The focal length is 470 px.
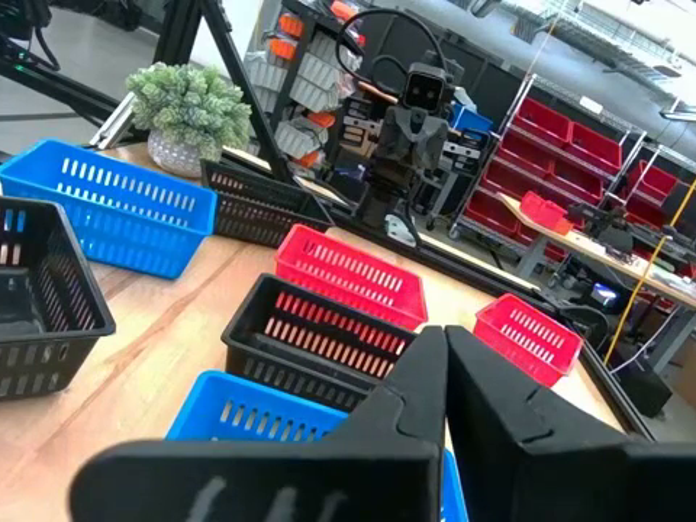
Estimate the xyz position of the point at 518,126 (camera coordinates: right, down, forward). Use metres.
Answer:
(1.579, -1.241, 4.223)

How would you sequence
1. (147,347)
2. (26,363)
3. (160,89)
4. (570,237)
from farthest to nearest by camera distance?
(570,237)
(160,89)
(147,347)
(26,363)

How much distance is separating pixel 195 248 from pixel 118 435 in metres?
0.17

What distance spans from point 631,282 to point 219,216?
11.869 ft

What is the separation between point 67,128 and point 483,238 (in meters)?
3.54

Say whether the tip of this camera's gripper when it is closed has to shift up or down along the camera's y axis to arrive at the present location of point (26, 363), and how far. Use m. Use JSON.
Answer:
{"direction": "down", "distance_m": 0.032}

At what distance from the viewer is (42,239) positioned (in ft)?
1.16

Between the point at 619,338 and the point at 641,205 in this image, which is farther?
the point at 641,205

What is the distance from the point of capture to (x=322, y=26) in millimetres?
2486

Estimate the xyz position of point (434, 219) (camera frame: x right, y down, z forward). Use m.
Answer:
(0.848, -0.401, 4.538)

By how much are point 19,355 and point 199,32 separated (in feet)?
1.89

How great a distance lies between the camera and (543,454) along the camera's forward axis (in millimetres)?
51

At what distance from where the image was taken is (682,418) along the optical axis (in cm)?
291.7

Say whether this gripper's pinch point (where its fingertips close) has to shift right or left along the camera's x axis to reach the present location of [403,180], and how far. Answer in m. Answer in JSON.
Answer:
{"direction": "right", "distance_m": 0.064}

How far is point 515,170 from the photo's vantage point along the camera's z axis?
4.32m

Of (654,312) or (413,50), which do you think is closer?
(654,312)

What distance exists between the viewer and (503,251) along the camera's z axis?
4.71 metres

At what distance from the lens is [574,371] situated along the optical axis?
0.61 m

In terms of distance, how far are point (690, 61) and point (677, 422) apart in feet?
9.98

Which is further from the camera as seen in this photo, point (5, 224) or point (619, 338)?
point (619, 338)

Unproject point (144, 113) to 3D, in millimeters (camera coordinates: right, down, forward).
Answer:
(-245, -179, 603)

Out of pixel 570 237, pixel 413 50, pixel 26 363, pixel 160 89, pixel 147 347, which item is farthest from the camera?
pixel 413 50

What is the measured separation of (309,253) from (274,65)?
7.576 ft

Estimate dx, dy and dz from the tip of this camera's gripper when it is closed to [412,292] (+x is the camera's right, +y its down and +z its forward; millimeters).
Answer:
(48, 15, 402)

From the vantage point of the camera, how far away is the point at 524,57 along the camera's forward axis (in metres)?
4.34

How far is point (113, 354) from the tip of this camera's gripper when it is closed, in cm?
28.4

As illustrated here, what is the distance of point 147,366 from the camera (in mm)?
328
